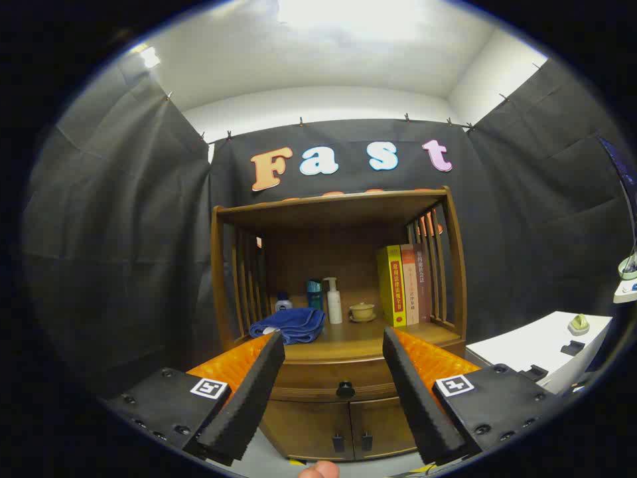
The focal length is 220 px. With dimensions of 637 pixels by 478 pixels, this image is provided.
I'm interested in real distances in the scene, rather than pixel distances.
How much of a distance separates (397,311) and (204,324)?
94.0 centimetres

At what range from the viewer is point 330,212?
1.875 ft

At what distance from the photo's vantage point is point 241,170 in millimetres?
1341

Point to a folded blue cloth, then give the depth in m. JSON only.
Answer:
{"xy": [290, 326], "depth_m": 0.523}

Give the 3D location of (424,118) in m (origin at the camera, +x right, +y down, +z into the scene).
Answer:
(0.909, -1.253, 1.484)

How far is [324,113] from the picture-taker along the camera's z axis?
1.51 meters

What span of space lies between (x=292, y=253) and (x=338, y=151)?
905 millimetres

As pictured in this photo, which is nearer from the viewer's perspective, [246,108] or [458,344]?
[458,344]

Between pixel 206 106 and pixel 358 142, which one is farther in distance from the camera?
pixel 206 106

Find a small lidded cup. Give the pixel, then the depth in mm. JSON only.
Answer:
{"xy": [362, 310], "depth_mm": 654}

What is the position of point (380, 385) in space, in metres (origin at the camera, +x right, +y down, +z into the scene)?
(0.128, 0.366, 0.356)

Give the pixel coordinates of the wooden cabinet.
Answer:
(336,411)

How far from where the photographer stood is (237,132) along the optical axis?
1483 millimetres

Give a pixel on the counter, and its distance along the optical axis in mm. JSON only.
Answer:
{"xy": [343, 334], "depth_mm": 551}

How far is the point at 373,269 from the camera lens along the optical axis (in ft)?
2.48

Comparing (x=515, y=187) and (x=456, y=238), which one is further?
(x=515, y=187)

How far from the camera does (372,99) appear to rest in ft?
5.17

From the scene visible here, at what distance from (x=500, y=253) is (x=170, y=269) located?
72.78 inches

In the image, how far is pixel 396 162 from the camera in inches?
49.32

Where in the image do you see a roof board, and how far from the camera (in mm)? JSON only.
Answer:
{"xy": [330, 207], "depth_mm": 526}

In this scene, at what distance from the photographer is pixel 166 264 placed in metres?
0.79

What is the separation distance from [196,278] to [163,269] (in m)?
0.26
